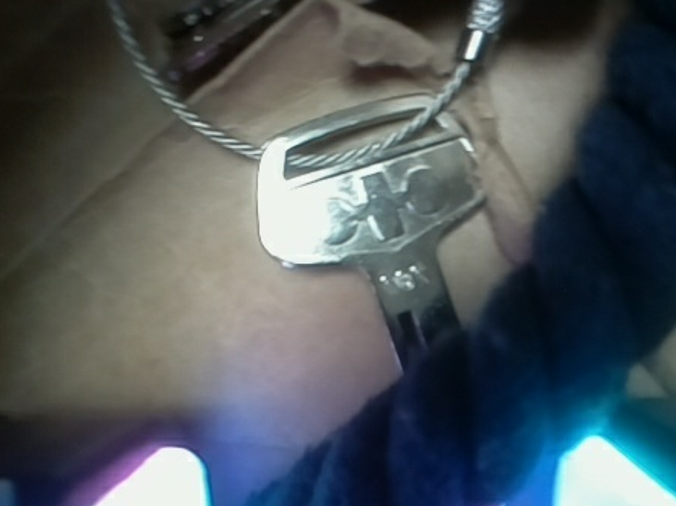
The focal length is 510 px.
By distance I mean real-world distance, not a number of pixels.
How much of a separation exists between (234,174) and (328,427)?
3.6 centimetres

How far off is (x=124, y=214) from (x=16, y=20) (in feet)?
0.092

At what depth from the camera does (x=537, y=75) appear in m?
0.065

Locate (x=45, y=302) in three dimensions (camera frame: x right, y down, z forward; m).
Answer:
(-0.041, 0.007, 0.070)

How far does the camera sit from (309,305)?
0.066 m

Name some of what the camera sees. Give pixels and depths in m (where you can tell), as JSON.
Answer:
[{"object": "blue rope", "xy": [612, 265]}, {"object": "silver key", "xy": [376, 206], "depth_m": 0.064}]

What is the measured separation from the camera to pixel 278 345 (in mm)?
67

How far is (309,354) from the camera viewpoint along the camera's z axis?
6.6 centimetres

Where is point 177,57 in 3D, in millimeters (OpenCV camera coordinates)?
(-21, -26, 67)

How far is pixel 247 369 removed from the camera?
6.7cm

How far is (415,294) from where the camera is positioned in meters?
0.064

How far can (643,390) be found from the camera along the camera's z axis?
62 millimetres

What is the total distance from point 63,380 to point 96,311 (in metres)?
0.011

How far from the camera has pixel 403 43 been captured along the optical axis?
0.204 ft
